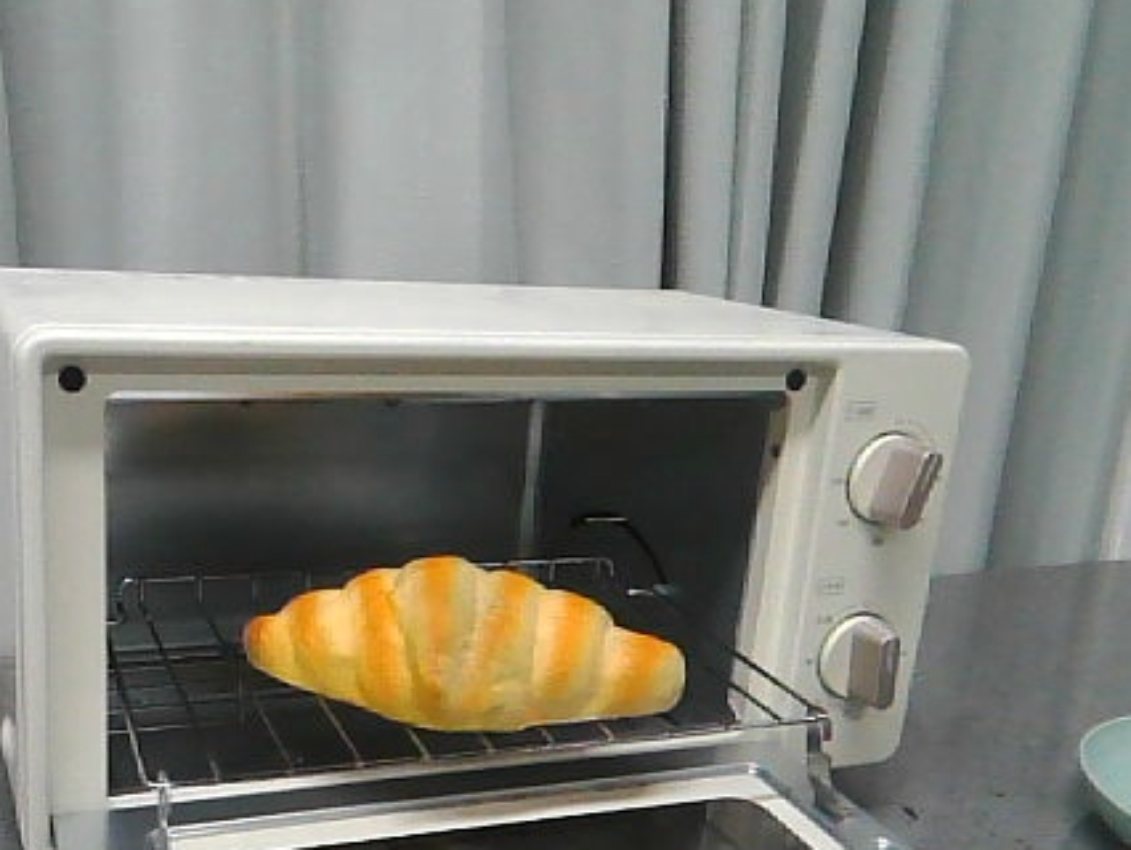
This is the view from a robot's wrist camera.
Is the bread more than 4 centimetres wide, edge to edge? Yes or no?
yes
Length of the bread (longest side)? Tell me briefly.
close to 15.2 centimetres
